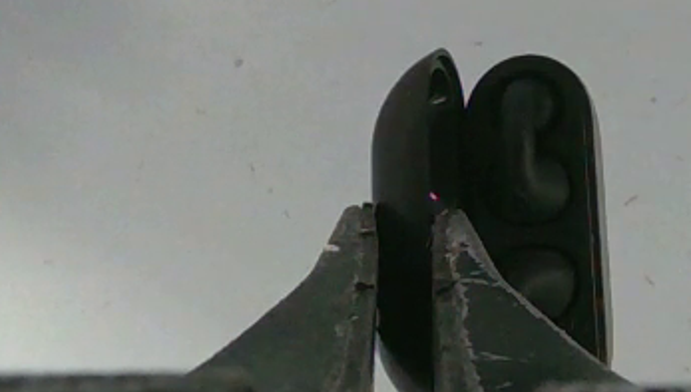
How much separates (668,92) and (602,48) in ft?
0.12

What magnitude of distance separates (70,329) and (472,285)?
1.284 ft

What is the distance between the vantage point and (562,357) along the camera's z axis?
86mm

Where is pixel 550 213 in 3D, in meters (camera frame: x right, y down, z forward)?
(0.036, 0.003, 0.150)

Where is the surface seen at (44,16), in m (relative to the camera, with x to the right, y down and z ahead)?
(-0.169, -0.102, 0.492)

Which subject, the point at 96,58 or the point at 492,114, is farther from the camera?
the point at 96,58

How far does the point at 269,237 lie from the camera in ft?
1.44

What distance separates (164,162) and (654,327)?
0.26 m

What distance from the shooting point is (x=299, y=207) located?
17.22 inches

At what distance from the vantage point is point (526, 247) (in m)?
0.15

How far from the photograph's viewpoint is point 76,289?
18.26 inches

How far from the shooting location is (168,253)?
1.486 feet

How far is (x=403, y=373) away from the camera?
12.2cm

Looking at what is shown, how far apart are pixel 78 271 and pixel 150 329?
0.169 ft

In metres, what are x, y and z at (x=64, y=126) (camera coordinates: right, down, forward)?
(-0.152, -0.039, 0.479)

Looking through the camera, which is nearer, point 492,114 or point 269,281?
point 492,114

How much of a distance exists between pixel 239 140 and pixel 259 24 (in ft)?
0.21

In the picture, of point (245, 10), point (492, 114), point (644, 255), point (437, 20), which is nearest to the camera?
point (492, 114)

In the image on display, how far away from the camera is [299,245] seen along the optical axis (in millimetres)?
435

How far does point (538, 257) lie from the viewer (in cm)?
14.9

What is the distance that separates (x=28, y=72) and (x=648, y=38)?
0.34 metres

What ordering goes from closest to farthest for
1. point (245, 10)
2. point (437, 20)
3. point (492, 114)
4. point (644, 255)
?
1. point (492, 114)
2. point (644, 255)
3. point (437, 20)
4. point (245, 10)

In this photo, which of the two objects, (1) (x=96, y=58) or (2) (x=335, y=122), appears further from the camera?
(1) (x=96, y=58)
